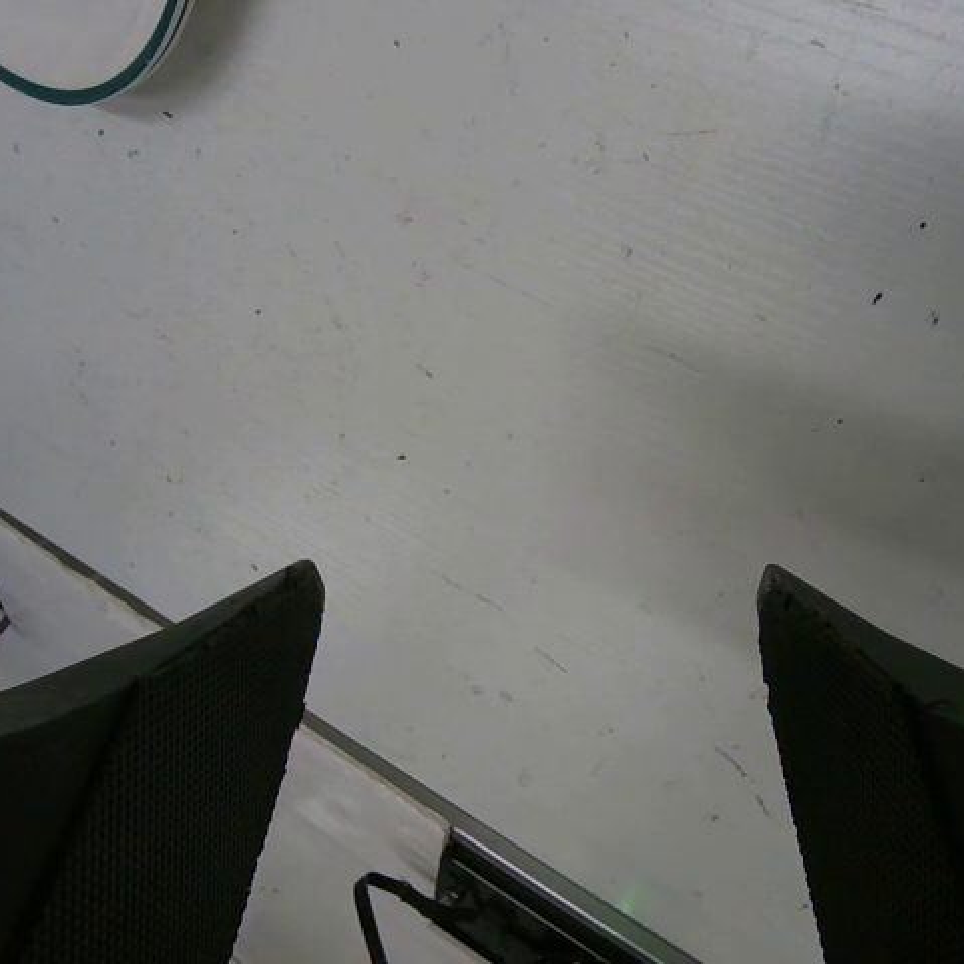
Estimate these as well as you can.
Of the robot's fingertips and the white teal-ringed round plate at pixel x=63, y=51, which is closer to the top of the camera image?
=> the white teal-ringed round plate at pixel x=63, y=51
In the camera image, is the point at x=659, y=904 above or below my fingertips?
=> below
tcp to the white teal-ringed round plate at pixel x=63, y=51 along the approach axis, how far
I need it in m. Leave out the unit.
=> 0.206
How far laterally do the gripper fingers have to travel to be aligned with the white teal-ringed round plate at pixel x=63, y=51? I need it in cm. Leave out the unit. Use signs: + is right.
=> -17.1
